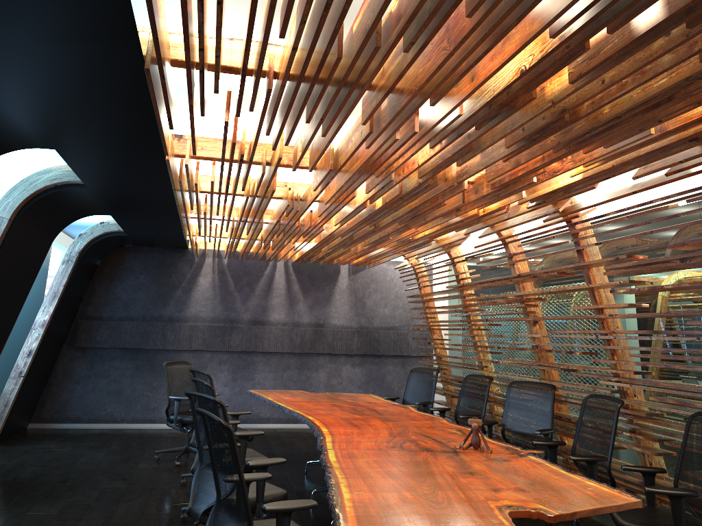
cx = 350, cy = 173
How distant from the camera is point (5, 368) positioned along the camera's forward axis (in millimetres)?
9968

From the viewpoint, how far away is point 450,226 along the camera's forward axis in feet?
23.3

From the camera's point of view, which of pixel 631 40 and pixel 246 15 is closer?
pixel 631 40

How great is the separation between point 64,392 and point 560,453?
7912mm

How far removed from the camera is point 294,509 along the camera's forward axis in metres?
3.05

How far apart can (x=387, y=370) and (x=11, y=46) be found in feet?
31.6

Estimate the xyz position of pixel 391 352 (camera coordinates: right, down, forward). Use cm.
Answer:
(76, 341, 1142)

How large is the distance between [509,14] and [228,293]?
9533 millimetres

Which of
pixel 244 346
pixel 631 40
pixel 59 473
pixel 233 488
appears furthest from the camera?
pixel 244 346

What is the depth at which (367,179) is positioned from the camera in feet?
18.0

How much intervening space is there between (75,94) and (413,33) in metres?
2.29

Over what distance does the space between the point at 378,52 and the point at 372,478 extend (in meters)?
2.56

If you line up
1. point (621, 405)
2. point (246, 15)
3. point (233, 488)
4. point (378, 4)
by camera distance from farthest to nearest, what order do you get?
1. point (621, 405)
2. point (246, 15)
3. point (233, 488)
4. point (378, 4)

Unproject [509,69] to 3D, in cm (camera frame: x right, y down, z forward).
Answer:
(80, -52, 305)

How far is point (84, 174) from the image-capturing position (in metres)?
5.66

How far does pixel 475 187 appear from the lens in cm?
566

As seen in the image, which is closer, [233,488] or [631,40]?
[631,40]

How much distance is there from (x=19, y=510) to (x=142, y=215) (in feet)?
11.0

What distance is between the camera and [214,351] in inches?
422

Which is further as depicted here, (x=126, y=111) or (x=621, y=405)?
(x=621, y=405)

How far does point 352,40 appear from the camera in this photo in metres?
2.88

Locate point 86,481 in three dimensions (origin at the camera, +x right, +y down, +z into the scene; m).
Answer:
(-2.91, 3.39, 6.61)

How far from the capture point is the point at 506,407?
6.50m
